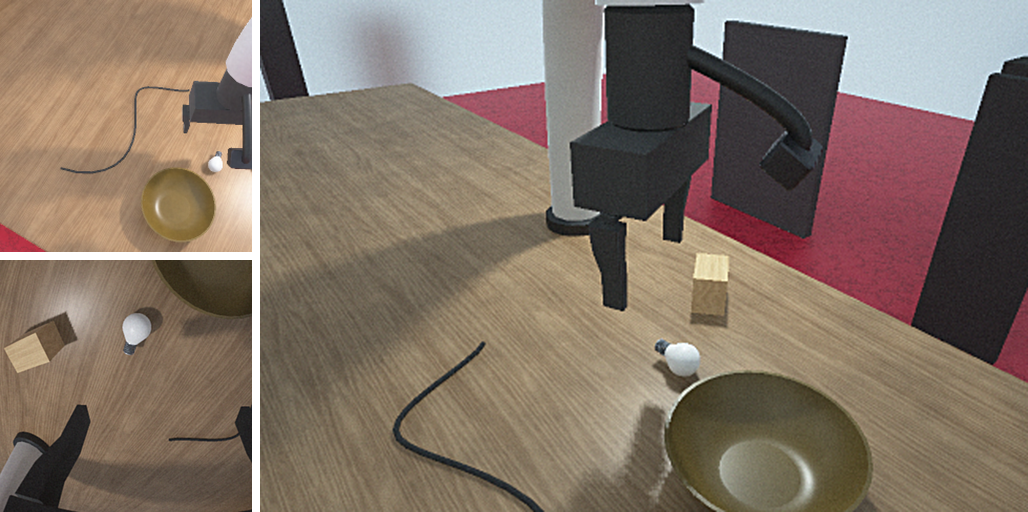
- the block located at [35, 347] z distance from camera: 8.0 inches
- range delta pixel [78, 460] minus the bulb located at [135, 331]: 8.2 inches
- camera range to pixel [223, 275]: 6.6 inches
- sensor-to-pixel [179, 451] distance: 13.5 inches
